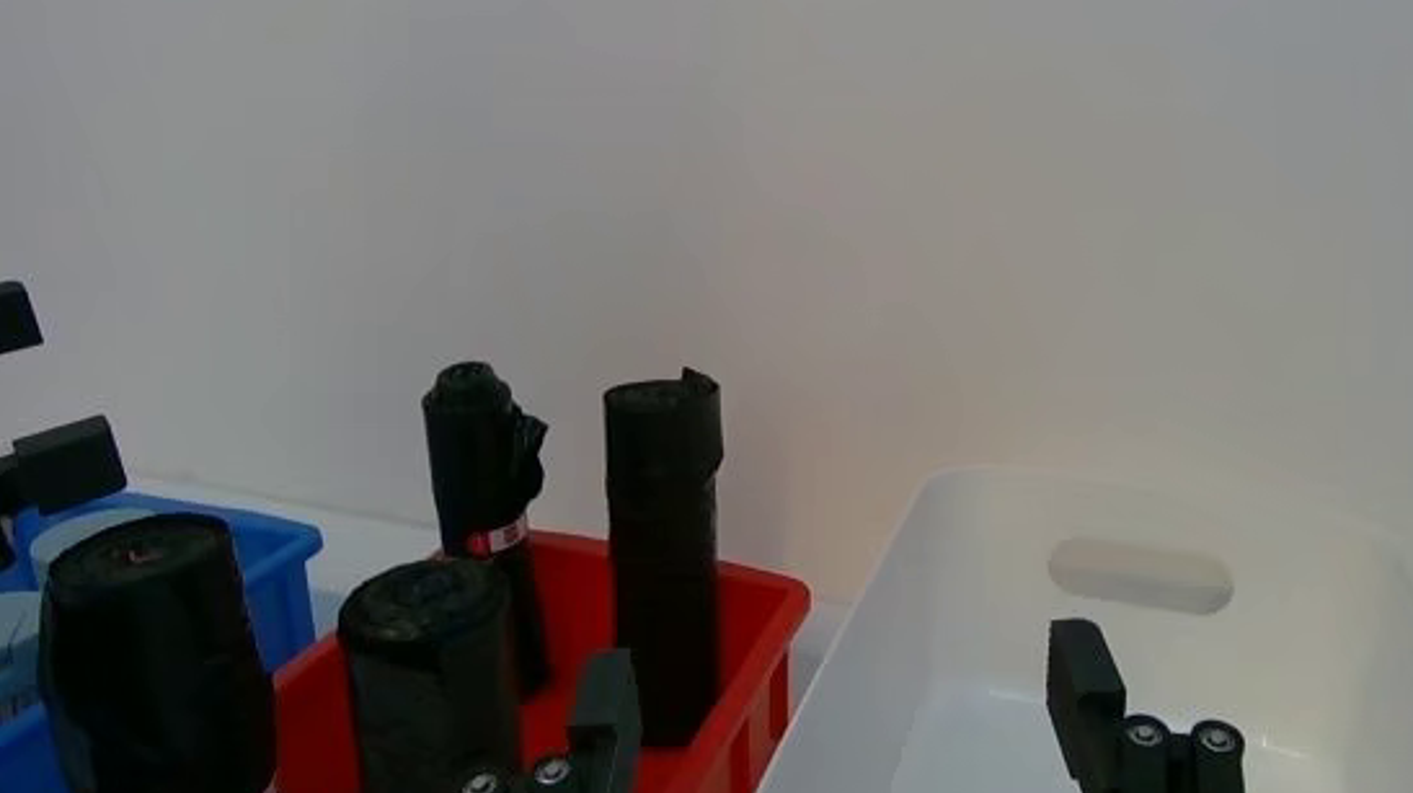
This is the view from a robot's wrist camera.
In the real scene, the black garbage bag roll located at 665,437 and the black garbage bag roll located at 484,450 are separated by 8.7cm, point to point.
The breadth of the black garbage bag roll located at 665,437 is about 4.2cm.
